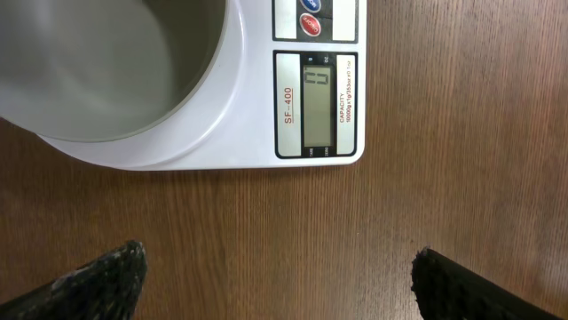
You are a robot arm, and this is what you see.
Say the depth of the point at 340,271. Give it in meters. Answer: 0.224 meters
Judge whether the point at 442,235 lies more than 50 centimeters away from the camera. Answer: No
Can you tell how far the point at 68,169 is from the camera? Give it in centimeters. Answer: 20.6 centimeters
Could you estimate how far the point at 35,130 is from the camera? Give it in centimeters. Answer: 12.1 centimeters
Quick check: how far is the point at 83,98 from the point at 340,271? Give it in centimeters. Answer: 20.6 centimeters
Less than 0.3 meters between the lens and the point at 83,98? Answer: Yes
